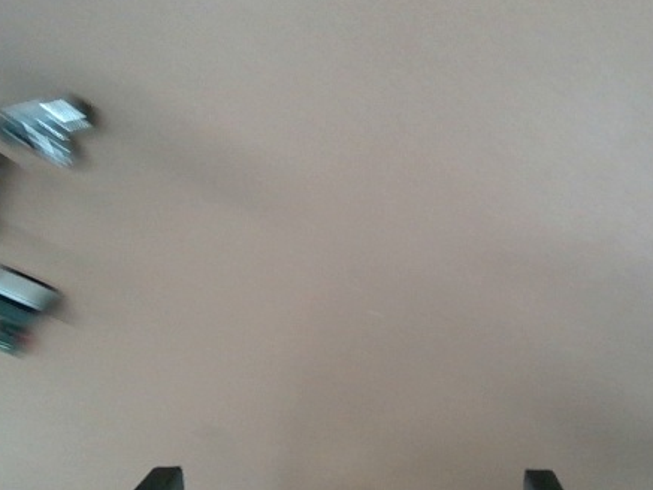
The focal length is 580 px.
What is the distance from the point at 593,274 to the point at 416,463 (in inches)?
8.46

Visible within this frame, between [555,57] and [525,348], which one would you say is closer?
[555,57]

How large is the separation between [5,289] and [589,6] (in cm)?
44.8

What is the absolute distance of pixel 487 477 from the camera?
472 millimetres

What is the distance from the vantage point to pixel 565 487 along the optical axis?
18.41 inches

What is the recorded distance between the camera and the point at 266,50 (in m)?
0.398

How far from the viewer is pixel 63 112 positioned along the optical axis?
1.327 feet

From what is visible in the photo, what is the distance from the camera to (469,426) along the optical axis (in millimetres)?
460

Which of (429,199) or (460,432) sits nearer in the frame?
(429,199)

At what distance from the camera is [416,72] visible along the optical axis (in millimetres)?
390

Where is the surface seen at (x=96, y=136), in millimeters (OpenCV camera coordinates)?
(-157, -74, 425)

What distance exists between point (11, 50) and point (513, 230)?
0.363m

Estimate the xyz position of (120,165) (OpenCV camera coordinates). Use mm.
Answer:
(-143, -55, 429)

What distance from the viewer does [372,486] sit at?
48.5 centimetres

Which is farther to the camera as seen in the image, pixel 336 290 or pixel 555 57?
pixel 336 290

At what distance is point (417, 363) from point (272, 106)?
220 millimetres

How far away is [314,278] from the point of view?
1.436 ft

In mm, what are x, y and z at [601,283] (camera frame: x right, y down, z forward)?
(207, 28, 415)

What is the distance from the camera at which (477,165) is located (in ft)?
1.320

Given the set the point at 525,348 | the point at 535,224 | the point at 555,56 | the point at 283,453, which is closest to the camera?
the point at 555,56

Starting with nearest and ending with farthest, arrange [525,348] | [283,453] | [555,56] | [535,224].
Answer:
[555,56]
[535,224]
[525,348]
[283,453]

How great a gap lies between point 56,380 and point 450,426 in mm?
321

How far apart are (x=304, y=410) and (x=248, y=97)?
0.803 feet
